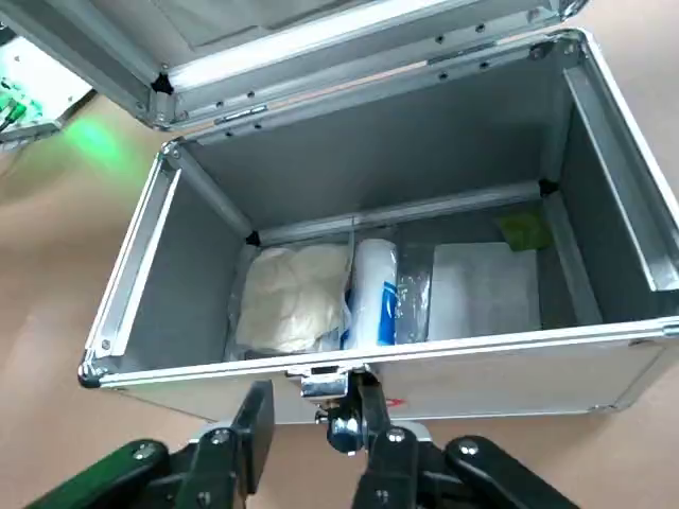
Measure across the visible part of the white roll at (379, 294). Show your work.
True size ~ 2.8 cm
Endpoints: (352, 293), (395, 295)
Size in the image = sqrt((395 - 352)**2 + (295 - 293)**2) = 43 px
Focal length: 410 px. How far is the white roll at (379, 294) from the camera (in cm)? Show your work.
Depth = focal length * true size / size in the image = 410 * 2.8 / 43 = 26.7 cm
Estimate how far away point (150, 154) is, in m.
0.51
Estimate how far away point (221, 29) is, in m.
0.24
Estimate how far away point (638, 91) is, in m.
0.31
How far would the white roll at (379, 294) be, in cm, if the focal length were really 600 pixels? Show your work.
Depth = focal length * true size / size in the image = 600 * 2.8 / 43 = 39.1 cm
